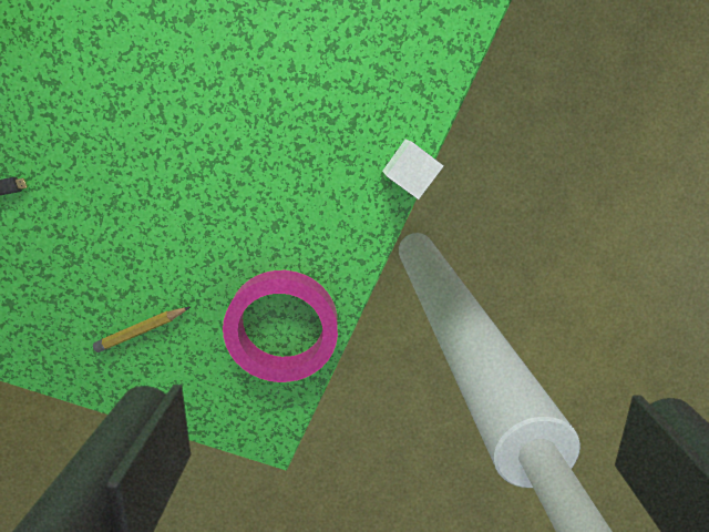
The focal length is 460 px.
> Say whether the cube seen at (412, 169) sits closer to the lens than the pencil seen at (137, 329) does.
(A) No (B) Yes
B
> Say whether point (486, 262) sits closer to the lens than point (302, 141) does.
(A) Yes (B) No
B
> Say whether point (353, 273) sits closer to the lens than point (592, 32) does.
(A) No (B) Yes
B
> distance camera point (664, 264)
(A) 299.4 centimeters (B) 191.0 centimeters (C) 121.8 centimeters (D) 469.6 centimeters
C
